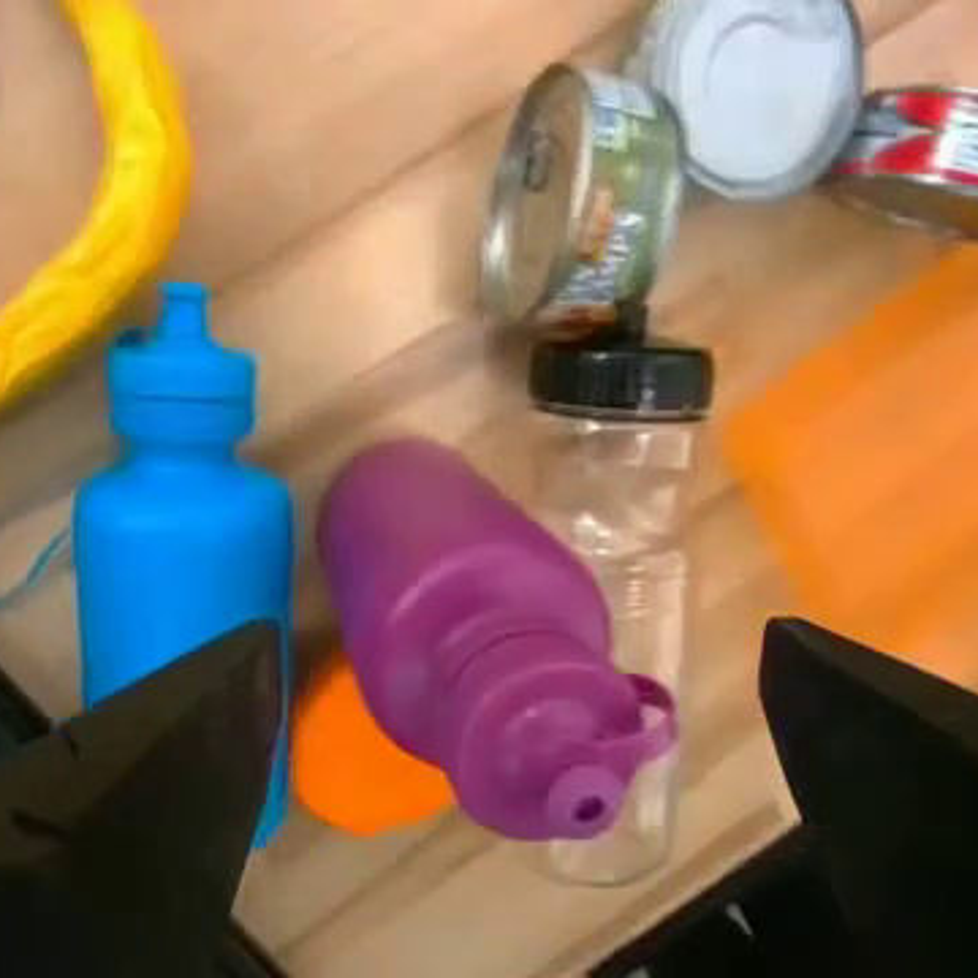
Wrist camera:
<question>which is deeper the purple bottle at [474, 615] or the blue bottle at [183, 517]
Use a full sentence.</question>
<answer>Checking the purple bottle at [474, 615] against the blue bottle at [183, 517], the farther from the camera turns out to be the blue bottle.</answer>
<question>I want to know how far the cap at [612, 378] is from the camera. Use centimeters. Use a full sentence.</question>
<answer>Measured from the camera, the cap at [612, 378] is 30.1 centimeters away.</answer>
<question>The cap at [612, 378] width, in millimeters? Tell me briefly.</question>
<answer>The width of the cap at [612, 378] is 29 millimeters.</answer>
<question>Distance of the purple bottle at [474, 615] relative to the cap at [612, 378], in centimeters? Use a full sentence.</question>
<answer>The distance of the cap at [612, 378] from the purple bottle at [474, 615] is about 11.6 centimeters.</answer>
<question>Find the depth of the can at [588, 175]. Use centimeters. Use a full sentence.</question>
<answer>Measured from the camera, the can at [588, 175] is 25.9 centimeters away.</answer>
